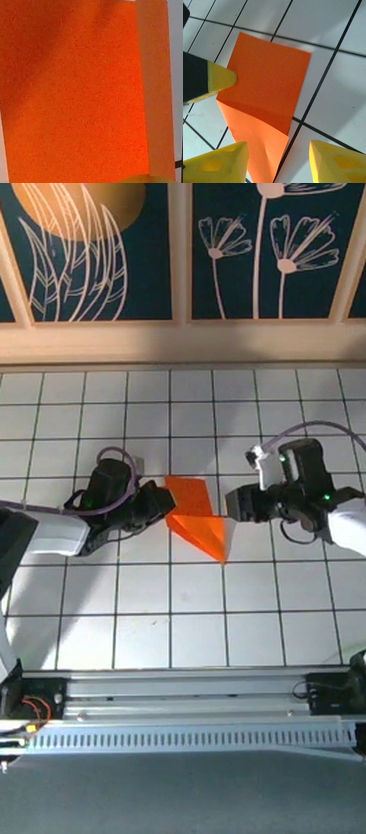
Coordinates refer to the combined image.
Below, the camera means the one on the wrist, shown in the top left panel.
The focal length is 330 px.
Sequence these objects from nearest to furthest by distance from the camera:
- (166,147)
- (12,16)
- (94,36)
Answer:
(12,16) → (94,36) → (166,147)

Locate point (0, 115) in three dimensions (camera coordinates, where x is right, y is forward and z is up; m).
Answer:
(-0.028, 0.107, -0.007)

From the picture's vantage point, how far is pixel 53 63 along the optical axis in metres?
0.114

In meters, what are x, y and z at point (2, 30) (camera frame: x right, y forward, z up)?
(-0.027, 0.104, 0.019)

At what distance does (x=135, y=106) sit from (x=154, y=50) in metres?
0.030

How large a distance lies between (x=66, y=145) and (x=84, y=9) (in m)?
0.050

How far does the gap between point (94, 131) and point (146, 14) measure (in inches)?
2.39

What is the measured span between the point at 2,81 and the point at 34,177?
3.4cm

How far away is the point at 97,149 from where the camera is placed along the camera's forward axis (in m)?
0.129

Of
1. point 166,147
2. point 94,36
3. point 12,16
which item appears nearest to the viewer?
point 12,16

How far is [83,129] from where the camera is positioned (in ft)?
0.408

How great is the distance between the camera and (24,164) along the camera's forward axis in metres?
0.111

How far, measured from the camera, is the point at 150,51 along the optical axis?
15.0 cm

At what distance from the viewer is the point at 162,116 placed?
16.3 centimetres

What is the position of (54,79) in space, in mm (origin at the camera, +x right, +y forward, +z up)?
(-12, 115, 4)

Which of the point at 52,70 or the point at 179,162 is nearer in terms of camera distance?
the point at 52,70

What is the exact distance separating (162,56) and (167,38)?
12 mm

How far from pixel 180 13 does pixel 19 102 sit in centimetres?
10.9

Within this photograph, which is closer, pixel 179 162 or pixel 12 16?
pixel 12 16

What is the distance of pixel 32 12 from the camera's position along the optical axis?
109mm

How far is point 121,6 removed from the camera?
0.136m

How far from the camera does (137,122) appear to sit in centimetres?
14.4
